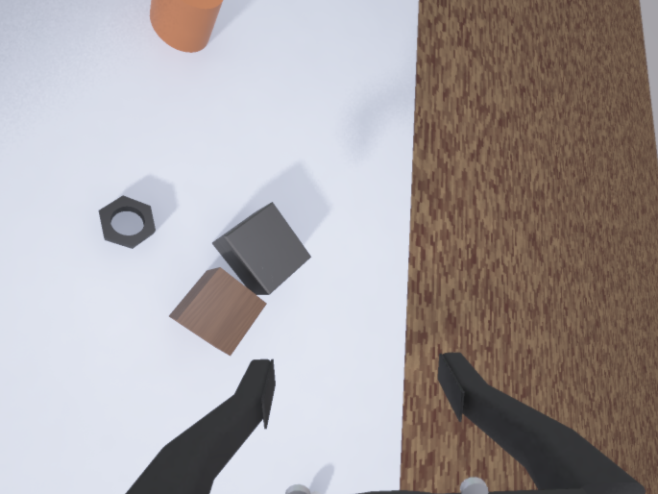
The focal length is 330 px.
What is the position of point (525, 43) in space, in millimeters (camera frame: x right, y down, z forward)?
(1291, -1333, 2166)

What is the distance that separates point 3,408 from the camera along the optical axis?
0.531ft

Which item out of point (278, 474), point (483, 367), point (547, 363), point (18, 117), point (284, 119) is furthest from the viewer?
point (547, 363)

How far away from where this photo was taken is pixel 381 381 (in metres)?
0.287

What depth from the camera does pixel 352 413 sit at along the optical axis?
267mm

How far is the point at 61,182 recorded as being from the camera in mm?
184

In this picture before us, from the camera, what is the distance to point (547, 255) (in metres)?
1.985

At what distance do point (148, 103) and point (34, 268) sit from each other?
0.385 ft

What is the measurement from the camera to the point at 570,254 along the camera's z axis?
2.149 meters

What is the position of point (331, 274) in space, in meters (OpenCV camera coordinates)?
(0.002, 0.023, 0.272)

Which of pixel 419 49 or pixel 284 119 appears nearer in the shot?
pixel 284 119

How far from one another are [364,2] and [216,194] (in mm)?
258

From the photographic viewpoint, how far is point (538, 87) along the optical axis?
2.187 meters

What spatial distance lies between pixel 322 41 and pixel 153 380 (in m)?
0.297

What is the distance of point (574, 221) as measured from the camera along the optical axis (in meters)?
2.245

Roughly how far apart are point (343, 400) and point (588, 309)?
102.26 inches

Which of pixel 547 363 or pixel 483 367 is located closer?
pixel 483 367
